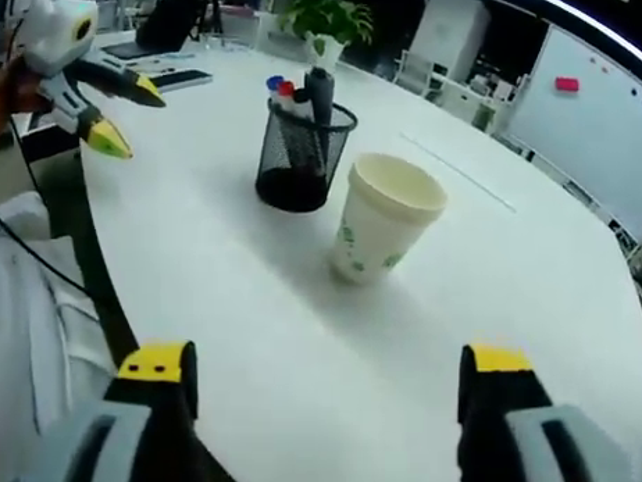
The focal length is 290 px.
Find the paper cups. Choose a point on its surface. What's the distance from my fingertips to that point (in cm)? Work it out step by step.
Where the fingertips would meet: at (355, 326), depth ≈ 12.8 cm
Paper cups: at (381, 221), depth ≈ 19.3 cm
Forward = object depth - fingertip depth = 19.3 - 12.8 = 6.5 cm
Right of the fingertips ≈ 2.2 cm
Down from the fingertips ≈ -4.6 cm
Distance = √(forward² + right² + down²) = √(6.5² + 2.2² + (-4.6)²) = 8.3 cm
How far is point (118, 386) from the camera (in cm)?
5.7
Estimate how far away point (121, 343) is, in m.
0.195
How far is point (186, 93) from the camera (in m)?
0.493
